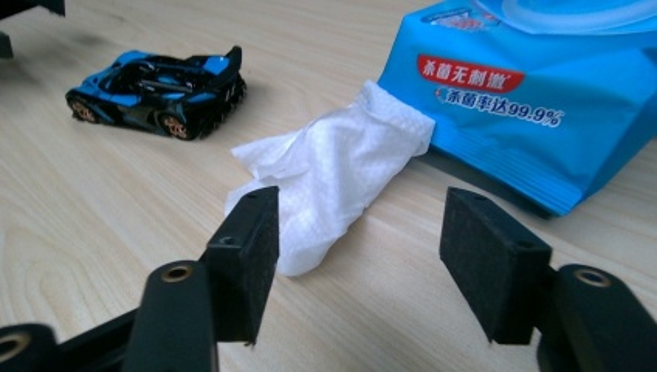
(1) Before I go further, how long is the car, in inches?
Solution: 5.0 inches
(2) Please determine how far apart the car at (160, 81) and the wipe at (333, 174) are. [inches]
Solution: 6.4 inches
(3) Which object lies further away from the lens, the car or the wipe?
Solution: The car
